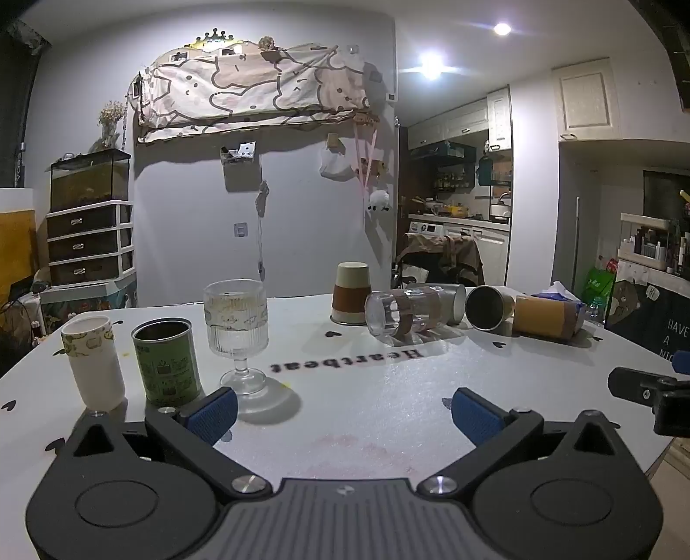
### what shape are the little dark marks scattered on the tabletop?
they're shaped like little hearts.

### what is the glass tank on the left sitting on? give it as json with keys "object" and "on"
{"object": "glass tank", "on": "white-framed drawer unit"}

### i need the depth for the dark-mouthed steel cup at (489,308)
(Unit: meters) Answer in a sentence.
From the lens, the dark-mouthed steel cup at (489,308) is about 0.557 m away.

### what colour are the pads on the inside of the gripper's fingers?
dark blue

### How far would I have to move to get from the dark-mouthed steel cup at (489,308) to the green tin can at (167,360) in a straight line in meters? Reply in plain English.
Straight-line distance, the dark-mouthed steel cup at (489,308) to the green tin can at (167,360): 0.524 m.

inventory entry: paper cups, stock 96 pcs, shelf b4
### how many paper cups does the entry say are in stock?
96 pcs

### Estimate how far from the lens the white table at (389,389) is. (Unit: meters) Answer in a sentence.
The white table at (389,389) is at a depth of 0.364 m.

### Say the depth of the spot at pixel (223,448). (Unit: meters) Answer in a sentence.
The spot at pixel (223,448) sits 0.250 m from the camera.

